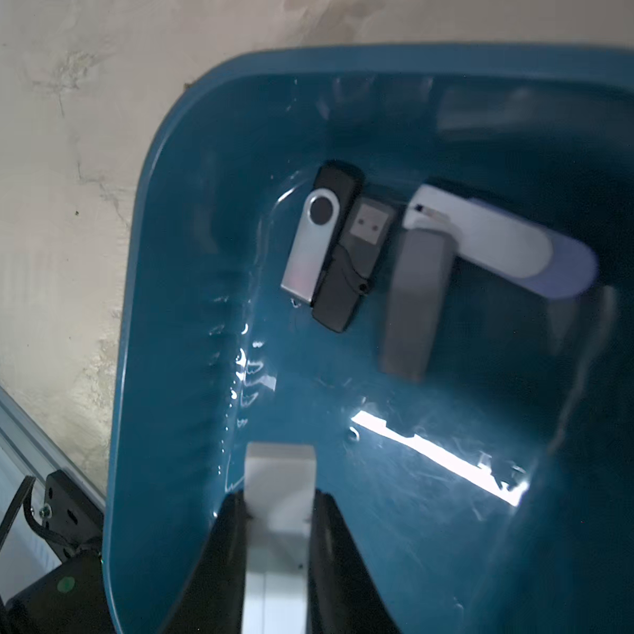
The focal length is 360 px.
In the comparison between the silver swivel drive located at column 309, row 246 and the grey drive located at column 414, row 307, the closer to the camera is the grey drive.
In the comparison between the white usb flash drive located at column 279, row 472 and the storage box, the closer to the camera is the white usb flash drive.
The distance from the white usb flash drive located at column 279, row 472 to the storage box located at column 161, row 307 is 0.09 m.
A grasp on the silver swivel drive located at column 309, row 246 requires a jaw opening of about 0.02 m.
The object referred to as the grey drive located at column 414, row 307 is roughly 0.05 m long.
